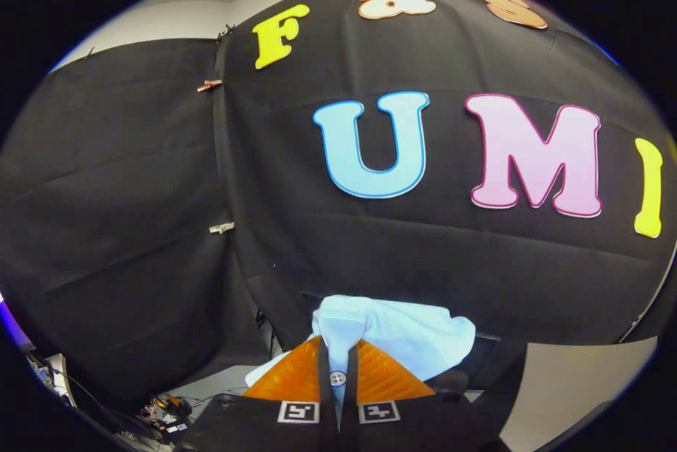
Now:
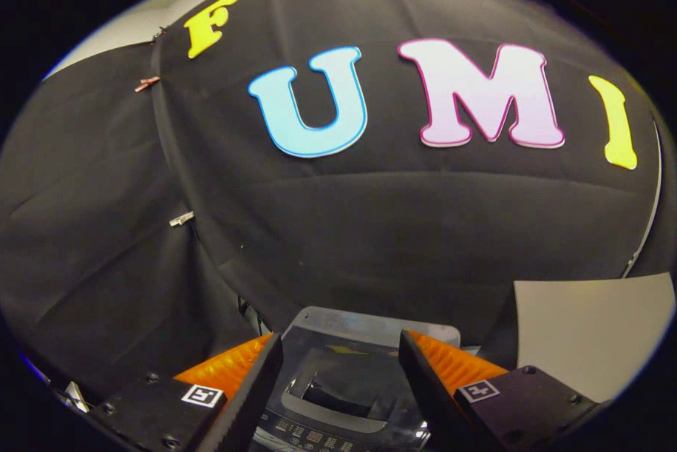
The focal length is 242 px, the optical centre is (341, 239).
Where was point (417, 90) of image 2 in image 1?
[477, 148]
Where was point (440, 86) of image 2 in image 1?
[499, 147]
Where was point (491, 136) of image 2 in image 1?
[536, 203]
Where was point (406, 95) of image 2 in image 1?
[465, 151]
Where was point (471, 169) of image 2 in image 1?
[511, 232]
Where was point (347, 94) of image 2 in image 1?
[410, 141]
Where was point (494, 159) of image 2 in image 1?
[533, 225]
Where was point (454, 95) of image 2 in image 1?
[510, 157]
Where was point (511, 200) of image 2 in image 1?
[540, 264]
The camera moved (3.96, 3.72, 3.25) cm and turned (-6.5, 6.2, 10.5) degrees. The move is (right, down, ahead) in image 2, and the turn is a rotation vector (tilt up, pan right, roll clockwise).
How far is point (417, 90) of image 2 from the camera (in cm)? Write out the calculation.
Match in image 1: (477, 148)
Lens distortion: too large to triangulate
Depth ≈ 40.9 cm
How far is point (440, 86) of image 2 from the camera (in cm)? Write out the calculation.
Match in image 1: (499, 147)
Lens distortion: too large to triangulate
Depth ≈ 38.3 cm
